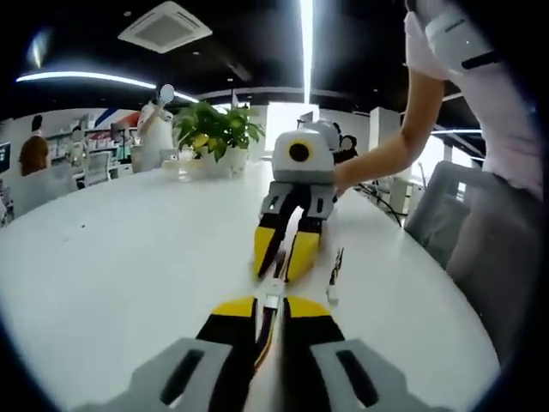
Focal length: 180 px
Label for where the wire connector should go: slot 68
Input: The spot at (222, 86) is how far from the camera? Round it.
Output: Looks like 428 centimetres.
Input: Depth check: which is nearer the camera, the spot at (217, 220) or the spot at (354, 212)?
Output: That's the spot at (217, 220).
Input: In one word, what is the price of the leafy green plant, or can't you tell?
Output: Unknown
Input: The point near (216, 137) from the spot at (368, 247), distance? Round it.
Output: I'd say 60 centimetres.
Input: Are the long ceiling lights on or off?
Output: Switched on
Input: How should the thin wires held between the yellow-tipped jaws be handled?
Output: Grip them gently and avoid pulling hard, so the wires and their connector aren't damaged.
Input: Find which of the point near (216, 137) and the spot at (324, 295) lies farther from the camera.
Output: Probably the point near (216, 137).
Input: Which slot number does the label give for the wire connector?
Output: Slot 68
